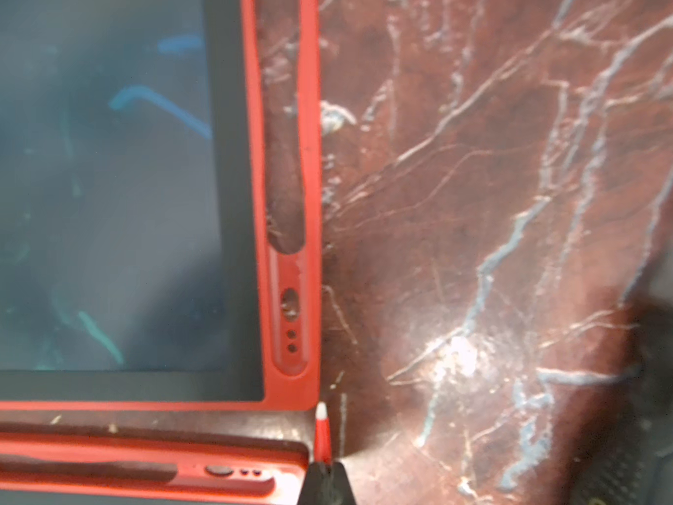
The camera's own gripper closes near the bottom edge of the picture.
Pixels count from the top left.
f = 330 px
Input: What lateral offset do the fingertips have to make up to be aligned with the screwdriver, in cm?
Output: right: 7.8 centimeters
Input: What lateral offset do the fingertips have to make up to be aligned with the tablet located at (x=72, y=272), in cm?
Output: left: 6.8 centimeters
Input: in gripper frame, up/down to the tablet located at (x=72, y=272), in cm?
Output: up: 5.2 centimeters
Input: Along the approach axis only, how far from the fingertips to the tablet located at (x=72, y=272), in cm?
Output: ~1.8 centimeters
